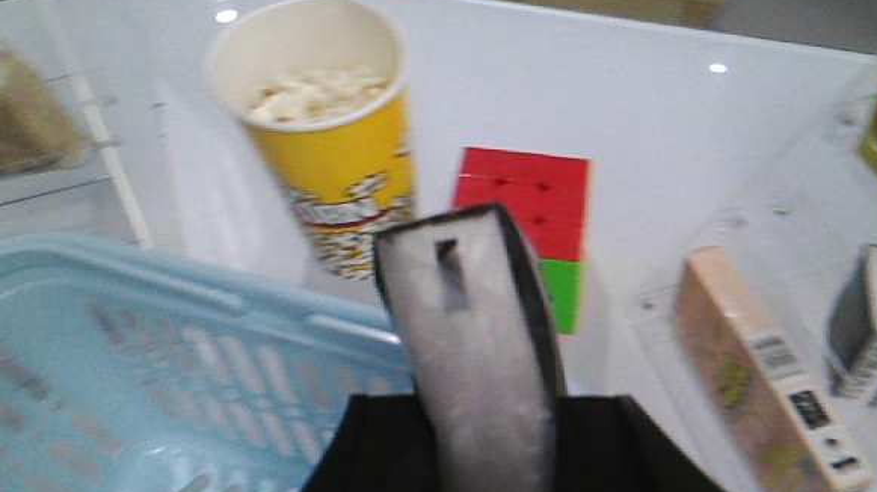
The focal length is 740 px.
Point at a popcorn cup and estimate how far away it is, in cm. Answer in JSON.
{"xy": [343, 168], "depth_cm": 44.0}
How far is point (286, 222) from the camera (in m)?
0.595
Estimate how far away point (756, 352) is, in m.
0.412
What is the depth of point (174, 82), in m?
0.701
